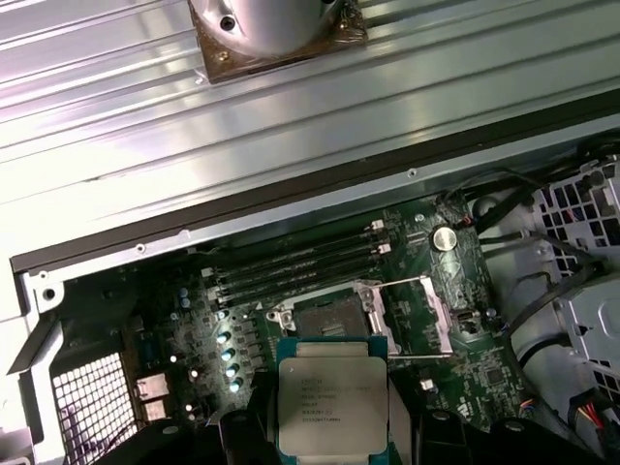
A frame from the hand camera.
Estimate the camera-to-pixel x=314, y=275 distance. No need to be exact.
330 mm

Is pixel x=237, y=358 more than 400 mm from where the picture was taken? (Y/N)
N

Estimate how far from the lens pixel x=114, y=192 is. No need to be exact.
369 mm

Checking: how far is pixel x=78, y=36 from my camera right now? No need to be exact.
383 mm

